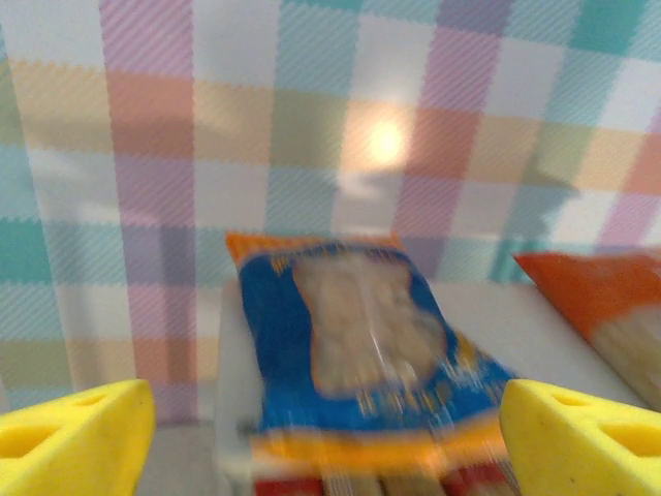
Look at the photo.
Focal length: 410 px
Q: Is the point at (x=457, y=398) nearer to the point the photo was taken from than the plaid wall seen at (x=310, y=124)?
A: yep
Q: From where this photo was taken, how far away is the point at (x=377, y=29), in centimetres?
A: 44.6cm
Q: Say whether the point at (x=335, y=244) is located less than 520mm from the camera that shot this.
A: yep
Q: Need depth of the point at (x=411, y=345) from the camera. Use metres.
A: 0.274m
